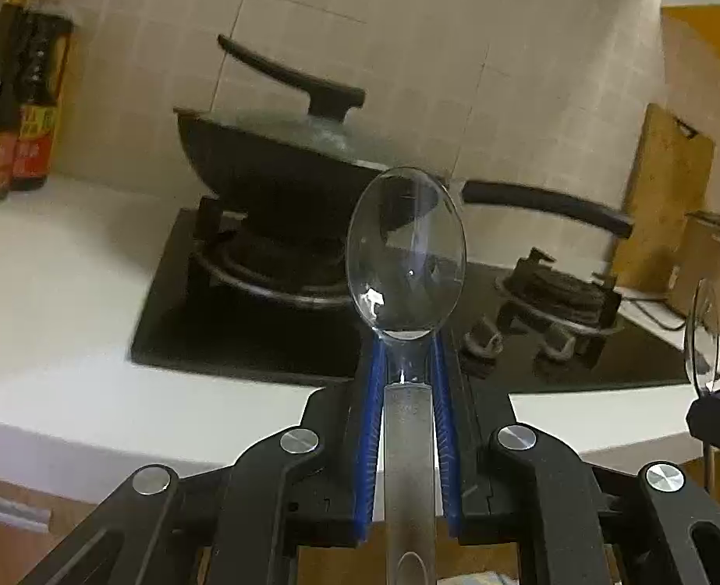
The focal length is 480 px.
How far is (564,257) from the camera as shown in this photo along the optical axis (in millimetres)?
1017

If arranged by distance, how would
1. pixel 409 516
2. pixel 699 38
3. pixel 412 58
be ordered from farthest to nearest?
pixel 699 38, pixel 412 58, pixel 409 516

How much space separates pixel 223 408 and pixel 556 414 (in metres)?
0.280

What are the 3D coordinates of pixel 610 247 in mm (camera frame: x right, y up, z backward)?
(605, 97, -1044)

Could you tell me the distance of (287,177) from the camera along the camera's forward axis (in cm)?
40.8

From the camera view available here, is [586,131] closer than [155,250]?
No

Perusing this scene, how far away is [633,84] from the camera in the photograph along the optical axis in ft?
2.930

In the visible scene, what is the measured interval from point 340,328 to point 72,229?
1.110 feet

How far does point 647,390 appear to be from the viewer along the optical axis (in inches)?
18.68

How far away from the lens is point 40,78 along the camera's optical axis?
19.76 inches

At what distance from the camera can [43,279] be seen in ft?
1.191

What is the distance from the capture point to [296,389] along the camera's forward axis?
0.341 m

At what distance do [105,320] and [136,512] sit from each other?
32.7 centimetres

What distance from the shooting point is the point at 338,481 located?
0.251 ft

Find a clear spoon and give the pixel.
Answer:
(406,251)

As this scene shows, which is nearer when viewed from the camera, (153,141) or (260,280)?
(260,280)

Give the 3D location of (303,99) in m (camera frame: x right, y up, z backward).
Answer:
(-0.099, 0.318, -0.749)
